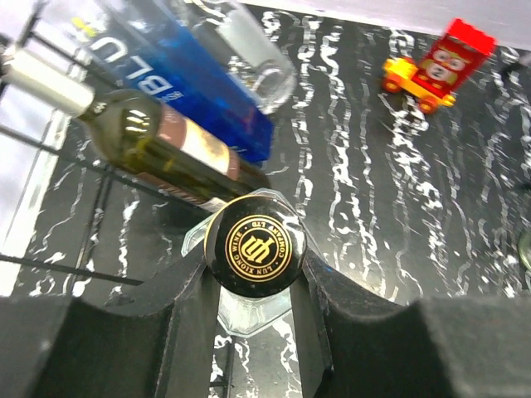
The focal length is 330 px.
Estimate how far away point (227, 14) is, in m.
0.377
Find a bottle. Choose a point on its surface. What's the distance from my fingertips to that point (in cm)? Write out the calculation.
Where the fingertips would meet: at (255, 241), depth ≈ 14.9 cm
Bottle: at (138, 134), depth ≈ 27.3 cm
Forward = object depth − fingertip depth = 27.3 − 14.9 = 12.4 cm
Right of the fingertips ≈ -10.0 cm
Down from the fingertips ≈ -7.5 cm
Distance = √(forward² + right² + down²) = √(12.4² + (-10.0)² + (-7.5)²) = 17.6 cm
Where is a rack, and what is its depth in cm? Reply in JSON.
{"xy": [113, 176], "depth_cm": 43.5}
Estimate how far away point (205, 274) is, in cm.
9.9
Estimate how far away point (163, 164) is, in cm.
29.2
